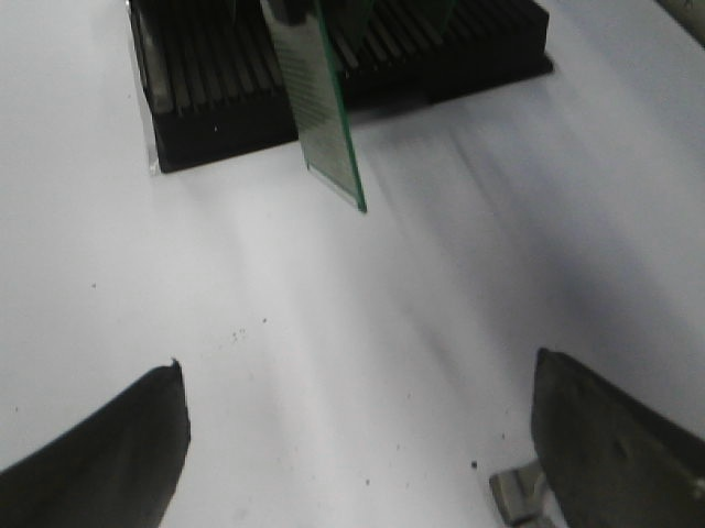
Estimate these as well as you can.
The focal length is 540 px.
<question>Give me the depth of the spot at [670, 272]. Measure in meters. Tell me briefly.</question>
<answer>0.293 m.</answer>
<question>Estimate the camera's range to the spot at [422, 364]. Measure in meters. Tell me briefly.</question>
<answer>Maybe 0.268 m.</answer>
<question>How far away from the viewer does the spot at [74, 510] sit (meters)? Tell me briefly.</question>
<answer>It's roughly 0.074 m from the lens.</answer>
